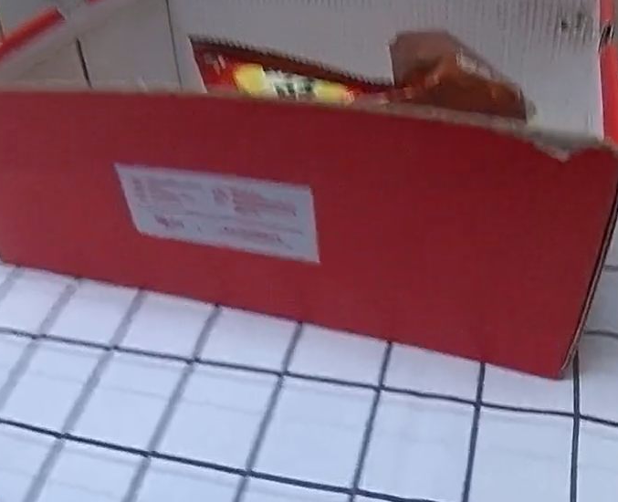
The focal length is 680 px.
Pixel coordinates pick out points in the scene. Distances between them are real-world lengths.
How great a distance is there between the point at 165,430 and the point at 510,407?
13.1cm

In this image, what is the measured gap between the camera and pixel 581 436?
0.231m

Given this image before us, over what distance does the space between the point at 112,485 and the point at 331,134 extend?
143 millimetres

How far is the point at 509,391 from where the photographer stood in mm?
250

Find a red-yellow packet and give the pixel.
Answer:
(279,81)

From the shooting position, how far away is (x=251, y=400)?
0.832 ft

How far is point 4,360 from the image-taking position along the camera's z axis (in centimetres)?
28.0

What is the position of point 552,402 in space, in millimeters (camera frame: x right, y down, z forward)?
(94, 55, 245)

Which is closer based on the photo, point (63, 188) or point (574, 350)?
point (574, 350)

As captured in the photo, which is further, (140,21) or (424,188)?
(140,21)

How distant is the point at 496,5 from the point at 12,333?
31.3 centimetres

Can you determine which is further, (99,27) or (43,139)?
(99,27)

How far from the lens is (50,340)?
28.7 cm

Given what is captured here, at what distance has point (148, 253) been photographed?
11.30 inches

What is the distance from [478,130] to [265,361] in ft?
0.420

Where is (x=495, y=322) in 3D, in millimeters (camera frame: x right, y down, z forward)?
(69, 25, 244)

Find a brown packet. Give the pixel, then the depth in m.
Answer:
(452, 71), 0.266 m

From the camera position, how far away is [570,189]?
19.7cm

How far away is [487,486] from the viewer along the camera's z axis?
0.713 ft
